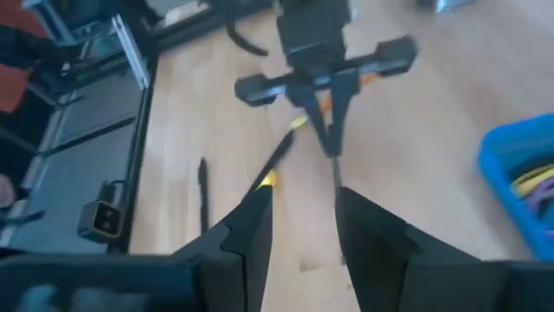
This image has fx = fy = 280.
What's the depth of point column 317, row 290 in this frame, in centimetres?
26.7 cm.
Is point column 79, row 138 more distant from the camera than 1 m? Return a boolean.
True
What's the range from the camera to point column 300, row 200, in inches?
13.1 in.
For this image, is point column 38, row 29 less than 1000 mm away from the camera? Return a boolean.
False
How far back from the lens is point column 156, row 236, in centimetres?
37.2 cm.
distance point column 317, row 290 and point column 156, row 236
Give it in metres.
0.227 m.
